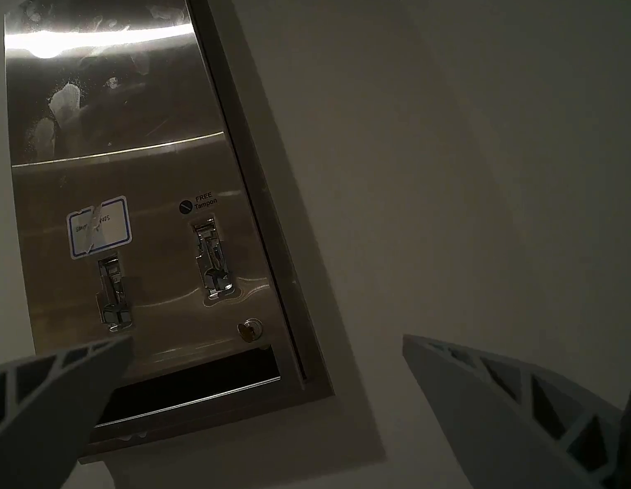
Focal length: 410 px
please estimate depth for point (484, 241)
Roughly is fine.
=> Around 433 mm.
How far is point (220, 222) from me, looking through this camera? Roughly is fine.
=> About 429 mm.
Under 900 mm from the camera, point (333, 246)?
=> yes
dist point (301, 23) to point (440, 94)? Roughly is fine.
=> My estimate is 206 mm.
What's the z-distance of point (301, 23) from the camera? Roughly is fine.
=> Roughly 511 mm from the viewpoint.
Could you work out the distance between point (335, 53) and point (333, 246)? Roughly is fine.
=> About 249 mm.
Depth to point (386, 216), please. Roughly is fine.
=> The depth is 451 mm.
